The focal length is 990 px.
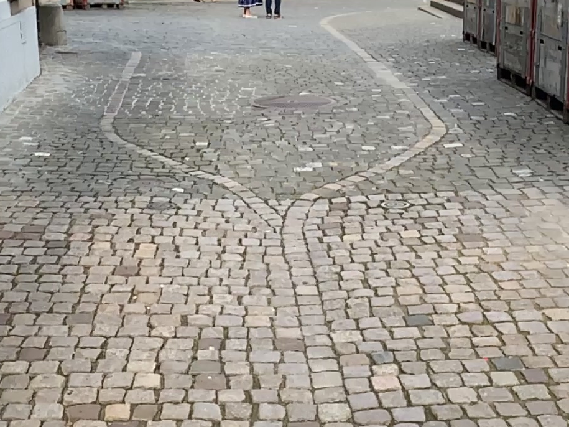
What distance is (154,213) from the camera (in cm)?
480

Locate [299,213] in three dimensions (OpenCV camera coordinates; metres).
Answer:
(0.07, 0.00, 4.87)

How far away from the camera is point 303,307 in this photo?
3736 mm

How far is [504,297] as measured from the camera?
3.76 meters

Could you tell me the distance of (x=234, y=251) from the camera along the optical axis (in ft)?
14.2

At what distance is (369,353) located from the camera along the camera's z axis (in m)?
3.34

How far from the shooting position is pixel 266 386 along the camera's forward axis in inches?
123

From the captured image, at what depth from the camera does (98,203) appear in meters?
4.91

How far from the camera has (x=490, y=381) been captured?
310 centimetres

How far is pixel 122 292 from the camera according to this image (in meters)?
3.80
